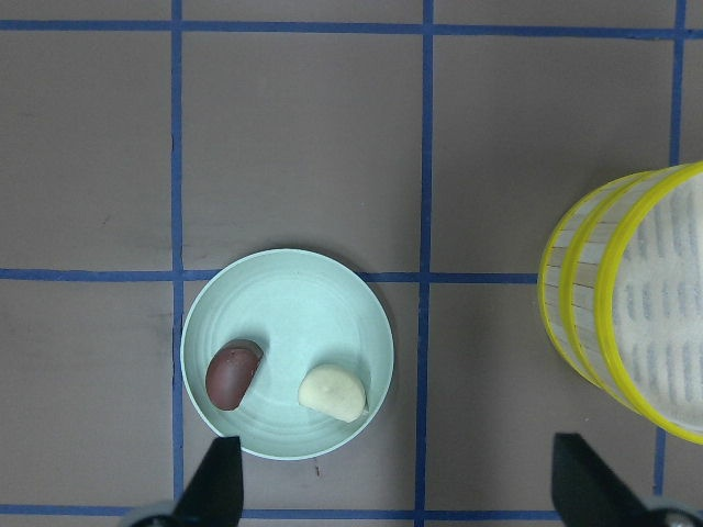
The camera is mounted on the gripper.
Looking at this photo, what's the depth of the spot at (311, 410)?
501 millimetres
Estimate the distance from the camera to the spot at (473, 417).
507 millimetres
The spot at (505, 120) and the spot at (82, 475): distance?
546 millimetres
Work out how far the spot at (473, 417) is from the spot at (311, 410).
162 millimetres
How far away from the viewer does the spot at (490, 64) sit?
490 millimetres
